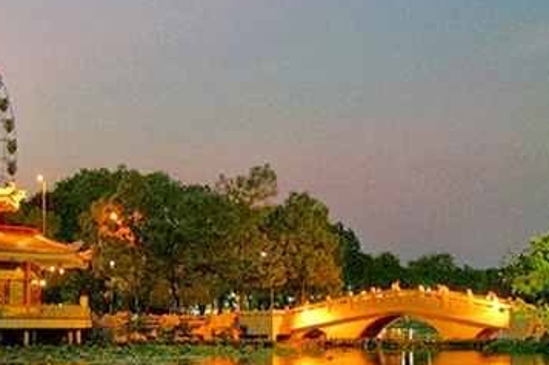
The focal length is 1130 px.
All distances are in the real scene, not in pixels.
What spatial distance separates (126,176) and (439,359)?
28.4 metres

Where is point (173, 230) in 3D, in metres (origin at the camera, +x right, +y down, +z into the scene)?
(-6.68, 3.14, 73.97)

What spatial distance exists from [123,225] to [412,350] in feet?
69.3

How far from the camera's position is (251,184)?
75410mm

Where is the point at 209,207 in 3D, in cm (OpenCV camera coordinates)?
(-425, 162, 7405)

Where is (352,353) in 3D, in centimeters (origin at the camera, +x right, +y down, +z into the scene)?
(415, 907, 6016)

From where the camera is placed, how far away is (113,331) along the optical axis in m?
62.8

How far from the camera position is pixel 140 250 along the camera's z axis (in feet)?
241

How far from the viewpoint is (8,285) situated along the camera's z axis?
61.6 meters

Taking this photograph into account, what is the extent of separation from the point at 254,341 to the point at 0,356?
2189 centimetres

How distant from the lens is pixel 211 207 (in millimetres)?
73997

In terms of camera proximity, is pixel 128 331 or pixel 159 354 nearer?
pixel 159 354

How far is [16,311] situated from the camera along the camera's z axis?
5438 centimetres

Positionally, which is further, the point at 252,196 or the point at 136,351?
the point at 252,196

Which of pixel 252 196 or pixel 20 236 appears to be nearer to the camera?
pixel 20 236

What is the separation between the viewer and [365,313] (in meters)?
69.3

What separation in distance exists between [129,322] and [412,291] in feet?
56.1

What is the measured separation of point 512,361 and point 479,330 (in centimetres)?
1630

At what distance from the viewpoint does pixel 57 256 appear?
6034 centimetres

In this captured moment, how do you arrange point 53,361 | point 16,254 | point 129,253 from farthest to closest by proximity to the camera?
1. point 129,253
2. point 16,254
3. point 53,361

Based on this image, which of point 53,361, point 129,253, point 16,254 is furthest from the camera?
point 129,253

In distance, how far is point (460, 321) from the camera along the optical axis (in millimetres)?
67031

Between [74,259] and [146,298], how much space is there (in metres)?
16.1
